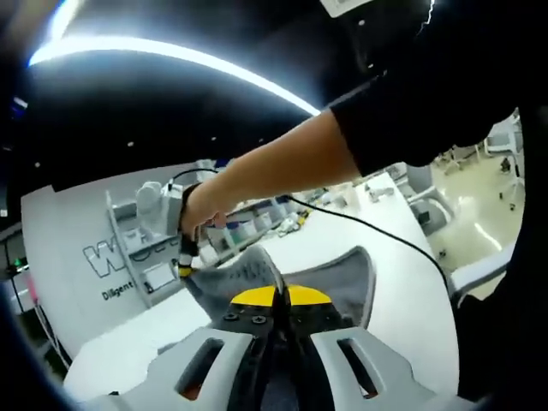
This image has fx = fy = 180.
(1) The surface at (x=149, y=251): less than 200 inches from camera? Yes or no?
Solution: Yes
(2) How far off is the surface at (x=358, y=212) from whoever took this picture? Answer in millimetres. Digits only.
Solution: 725
